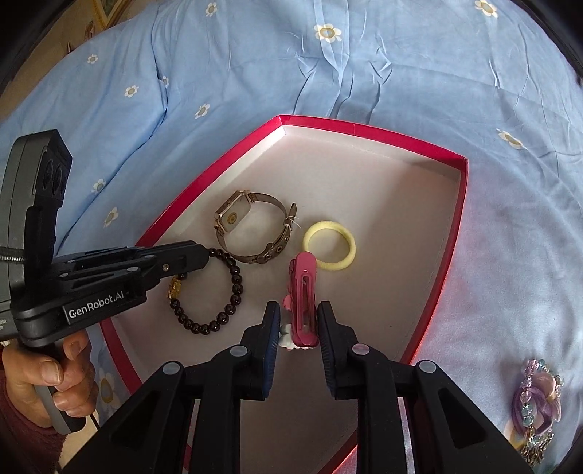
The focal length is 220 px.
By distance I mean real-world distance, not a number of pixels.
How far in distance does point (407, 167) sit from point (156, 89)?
2.430 ft

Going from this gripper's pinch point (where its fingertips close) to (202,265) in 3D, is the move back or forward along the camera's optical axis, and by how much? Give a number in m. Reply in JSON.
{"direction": "forward", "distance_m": 0.029}

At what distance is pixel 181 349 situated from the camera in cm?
13.1

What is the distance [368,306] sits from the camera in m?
0.12

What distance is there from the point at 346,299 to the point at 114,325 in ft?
0.65

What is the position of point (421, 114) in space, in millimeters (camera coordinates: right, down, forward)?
(156, -169, 210)

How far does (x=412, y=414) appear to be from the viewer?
0.178 ft

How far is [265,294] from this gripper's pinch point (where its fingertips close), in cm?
2.7

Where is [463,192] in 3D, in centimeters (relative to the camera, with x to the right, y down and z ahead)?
(11.8, -4.0, 12.2)

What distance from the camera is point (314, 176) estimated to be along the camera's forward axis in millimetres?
195

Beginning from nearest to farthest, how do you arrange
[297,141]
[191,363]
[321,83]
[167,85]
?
[191,363], [297,141], [321,83], [167,85]

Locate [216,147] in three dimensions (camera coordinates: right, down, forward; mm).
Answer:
(-122, -156, 302)

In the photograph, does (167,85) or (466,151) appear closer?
(466,151)

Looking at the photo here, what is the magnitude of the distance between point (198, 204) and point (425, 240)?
0.20 metres

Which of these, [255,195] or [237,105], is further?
[237,105]

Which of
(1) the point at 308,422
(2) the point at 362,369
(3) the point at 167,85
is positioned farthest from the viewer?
(3) the point at 167,85

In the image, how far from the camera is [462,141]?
164 millimetres

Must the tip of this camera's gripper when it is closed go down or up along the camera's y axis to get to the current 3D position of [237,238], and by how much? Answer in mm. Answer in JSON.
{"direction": "up", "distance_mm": 46}

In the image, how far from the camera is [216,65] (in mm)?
368

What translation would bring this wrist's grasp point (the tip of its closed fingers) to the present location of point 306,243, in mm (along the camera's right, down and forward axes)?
(6, -41, 24)

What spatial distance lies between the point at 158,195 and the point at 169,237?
0.13 metres

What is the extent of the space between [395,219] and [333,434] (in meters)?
0.15

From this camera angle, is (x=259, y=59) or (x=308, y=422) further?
(x=259, y=59)

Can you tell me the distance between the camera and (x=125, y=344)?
13.7 centimetres

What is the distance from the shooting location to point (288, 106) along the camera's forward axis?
0.32m

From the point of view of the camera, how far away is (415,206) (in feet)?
0.50

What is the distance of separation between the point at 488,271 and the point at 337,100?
312 mm
